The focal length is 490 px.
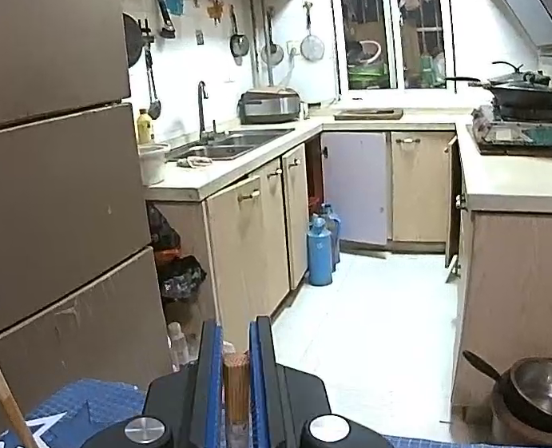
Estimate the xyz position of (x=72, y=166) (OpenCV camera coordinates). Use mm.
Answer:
(-397, -111, 901)

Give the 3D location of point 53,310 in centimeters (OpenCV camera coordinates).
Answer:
(-42.4, 17.1, 87.2)

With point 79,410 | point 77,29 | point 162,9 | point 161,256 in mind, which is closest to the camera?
point 79,410

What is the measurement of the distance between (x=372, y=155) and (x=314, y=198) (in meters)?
0.42

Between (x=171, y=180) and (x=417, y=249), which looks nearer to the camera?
(x=171, y=180)

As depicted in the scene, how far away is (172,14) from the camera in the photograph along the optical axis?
2.27m

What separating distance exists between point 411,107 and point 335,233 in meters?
1.00

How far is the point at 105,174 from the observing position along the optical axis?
0.99 metres

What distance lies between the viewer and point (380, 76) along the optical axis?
10.476 ft

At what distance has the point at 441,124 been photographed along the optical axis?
2.57 m

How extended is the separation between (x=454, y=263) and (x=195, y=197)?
164.7 cm

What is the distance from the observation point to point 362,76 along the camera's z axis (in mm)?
3225

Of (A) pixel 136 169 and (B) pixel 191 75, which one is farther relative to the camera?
(B) pixel 191 75

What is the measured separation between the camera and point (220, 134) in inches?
100.92

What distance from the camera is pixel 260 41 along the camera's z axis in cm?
315.0

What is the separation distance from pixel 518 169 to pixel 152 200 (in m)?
1.21

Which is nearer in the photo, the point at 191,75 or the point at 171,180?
the point at 171,180

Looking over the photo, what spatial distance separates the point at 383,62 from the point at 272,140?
1354 millimetres

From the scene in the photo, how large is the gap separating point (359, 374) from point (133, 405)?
1.36 meters

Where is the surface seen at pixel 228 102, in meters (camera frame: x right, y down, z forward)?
(-0.278, -0.728, 2.889)

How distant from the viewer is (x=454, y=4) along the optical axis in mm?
2810

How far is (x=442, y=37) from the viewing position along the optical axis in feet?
9.73

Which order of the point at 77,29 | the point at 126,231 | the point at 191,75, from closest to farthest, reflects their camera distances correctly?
the point at 77,29
the point at 126,231
the point at 191,75
